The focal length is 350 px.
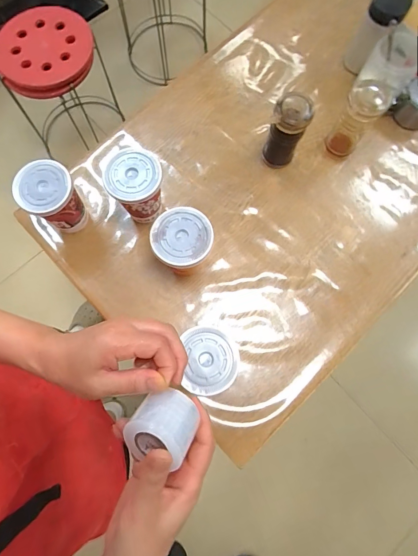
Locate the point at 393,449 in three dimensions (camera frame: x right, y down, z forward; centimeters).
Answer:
(62.8, 58.5, 124.0)

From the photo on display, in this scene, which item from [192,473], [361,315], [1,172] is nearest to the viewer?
[192,473]

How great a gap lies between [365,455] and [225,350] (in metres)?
1.073

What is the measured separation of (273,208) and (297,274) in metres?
0.127

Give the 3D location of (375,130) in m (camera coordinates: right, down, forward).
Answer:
(0.312, -0.280, 0.662)

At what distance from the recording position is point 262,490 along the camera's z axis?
117.9cm

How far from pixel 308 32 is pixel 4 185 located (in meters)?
1.595

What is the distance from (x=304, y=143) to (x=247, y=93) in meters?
0.154

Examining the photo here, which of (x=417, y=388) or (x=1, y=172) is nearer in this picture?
(x=417, y=388)

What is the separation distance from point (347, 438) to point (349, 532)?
27.8 centimetres

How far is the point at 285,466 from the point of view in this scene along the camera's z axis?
1.204m

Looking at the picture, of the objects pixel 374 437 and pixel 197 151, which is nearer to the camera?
pixel 197 151

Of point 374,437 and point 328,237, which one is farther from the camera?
point 374,437

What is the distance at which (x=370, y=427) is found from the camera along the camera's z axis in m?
1.263

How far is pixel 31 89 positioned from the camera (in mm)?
1028

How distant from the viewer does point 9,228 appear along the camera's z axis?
1761 mm

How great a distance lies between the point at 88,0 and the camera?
63.76 inches

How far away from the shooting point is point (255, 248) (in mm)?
610

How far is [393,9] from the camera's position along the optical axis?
57.9cm

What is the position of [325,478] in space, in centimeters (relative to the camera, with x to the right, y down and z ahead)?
(39.3, 68.0, 122.0)

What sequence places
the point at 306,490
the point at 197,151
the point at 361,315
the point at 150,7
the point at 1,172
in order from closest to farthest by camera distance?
1. the point at 361,315
2. the point at 197,151
3. the point at 306,490
4. the point at 150,7
5. the point at 1,172

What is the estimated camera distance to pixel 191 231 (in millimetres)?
485

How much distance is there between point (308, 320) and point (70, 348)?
0.409 metres
